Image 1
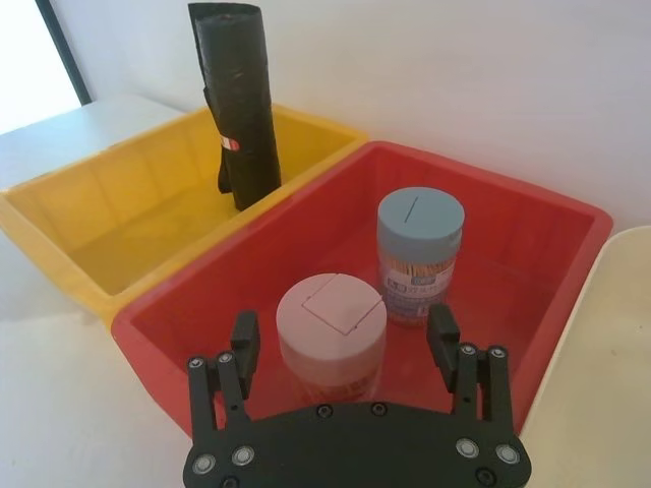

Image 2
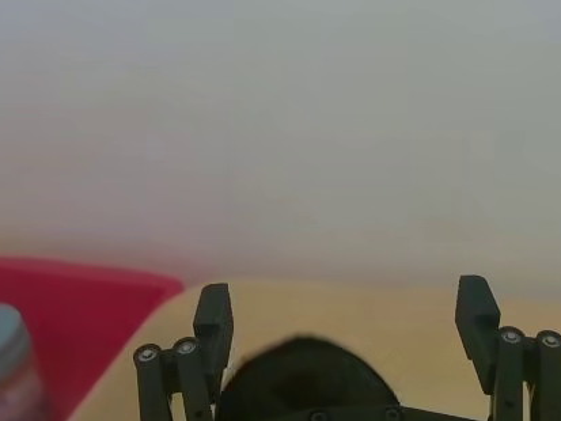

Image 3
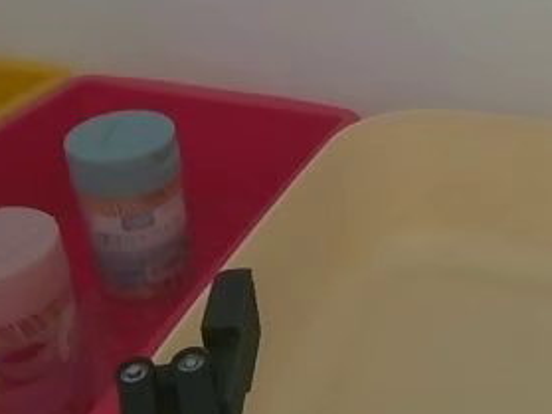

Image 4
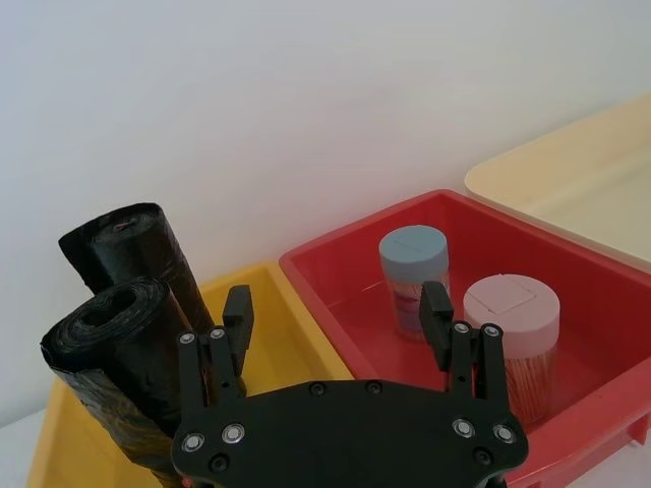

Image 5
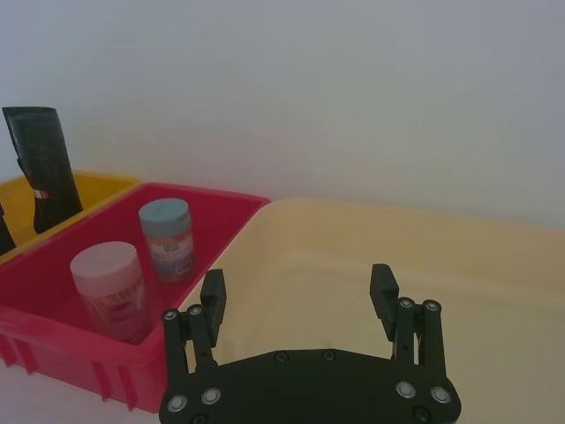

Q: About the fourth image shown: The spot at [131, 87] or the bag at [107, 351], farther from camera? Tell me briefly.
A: The spot at [131, 87] is more distant.
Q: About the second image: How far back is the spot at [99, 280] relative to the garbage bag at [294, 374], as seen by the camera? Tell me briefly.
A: Around 23.3 cm, I think.
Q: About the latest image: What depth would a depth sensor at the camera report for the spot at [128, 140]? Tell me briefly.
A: Somewhere near 48.4 cm.
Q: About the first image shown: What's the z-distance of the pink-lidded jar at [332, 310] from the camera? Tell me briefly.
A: Maybe 17.6 cm.
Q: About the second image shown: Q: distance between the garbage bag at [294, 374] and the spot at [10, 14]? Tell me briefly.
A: Around 31.5 cm.
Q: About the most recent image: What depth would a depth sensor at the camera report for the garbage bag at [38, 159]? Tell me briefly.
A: Somewhere near 38.6 cm.
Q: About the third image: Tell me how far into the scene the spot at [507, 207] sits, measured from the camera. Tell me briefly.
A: Close to 38.7 cm.
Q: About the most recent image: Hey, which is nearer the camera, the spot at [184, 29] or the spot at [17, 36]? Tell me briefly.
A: The spot at [184, 29] is closer.
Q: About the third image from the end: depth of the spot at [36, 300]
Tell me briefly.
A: About 29.3 cm.
